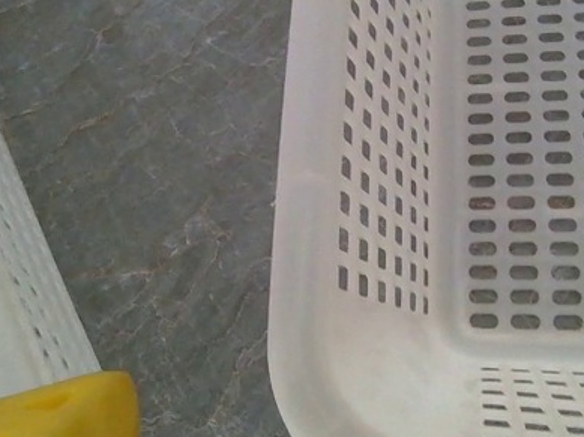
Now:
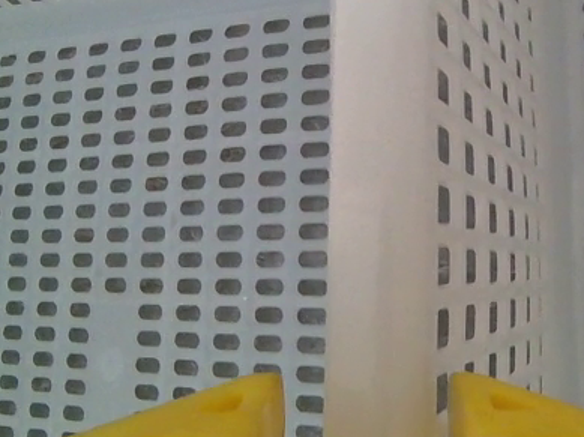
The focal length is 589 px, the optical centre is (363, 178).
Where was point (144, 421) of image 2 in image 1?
on the gripper
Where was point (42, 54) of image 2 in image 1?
out of view
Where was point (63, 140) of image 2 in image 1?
out of view
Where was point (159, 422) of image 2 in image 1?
on the gripper
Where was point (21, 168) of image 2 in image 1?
out of view
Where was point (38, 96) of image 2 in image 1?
out of view
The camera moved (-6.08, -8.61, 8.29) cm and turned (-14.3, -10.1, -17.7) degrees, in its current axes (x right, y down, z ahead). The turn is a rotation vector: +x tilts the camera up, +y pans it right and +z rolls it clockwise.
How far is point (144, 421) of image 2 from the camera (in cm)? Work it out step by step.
Same point in image 1: it moves with the camera, so can't triangulate
Estimated depth ≈ 7.3 cm
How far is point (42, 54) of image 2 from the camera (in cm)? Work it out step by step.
Same point in image 1: out of view, so can't triangulate
Estimated depth ≈ 24.9 cm
